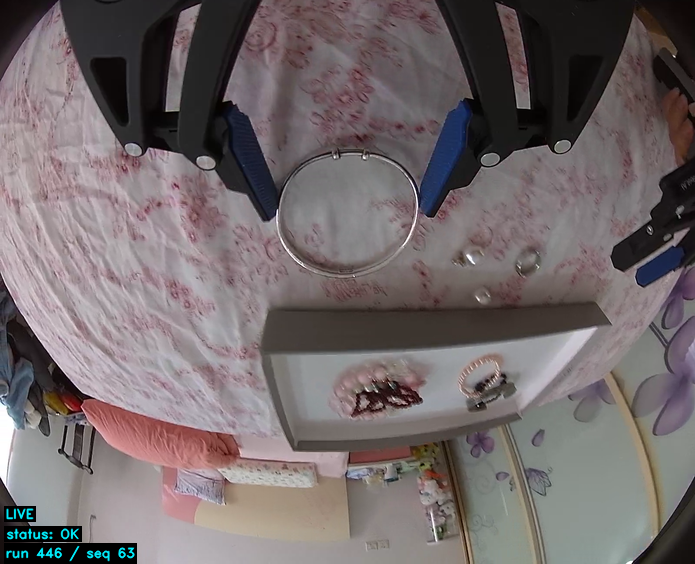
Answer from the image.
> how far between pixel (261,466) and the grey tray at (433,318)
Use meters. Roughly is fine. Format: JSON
{"estimate_m": 1.68}
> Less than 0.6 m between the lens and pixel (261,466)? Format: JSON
{"estimate": false}
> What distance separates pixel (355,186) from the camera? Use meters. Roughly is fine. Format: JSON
{"estimate_m": 0.12}
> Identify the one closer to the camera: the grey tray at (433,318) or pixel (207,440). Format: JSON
{"estimate": "grey tray at (433,318)"}
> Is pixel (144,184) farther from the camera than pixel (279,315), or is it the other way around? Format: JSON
{"estimate": "pixel (279,315)"}
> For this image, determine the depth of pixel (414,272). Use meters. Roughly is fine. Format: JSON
{"estimate_m": 0.15}
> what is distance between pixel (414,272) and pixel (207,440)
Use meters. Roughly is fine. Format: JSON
{"estimate_m": 1.05}
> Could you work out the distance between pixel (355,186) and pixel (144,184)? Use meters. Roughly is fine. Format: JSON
{"estimate_m": 0.11}
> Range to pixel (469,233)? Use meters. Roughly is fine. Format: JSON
{"estimate_m": 0.14}
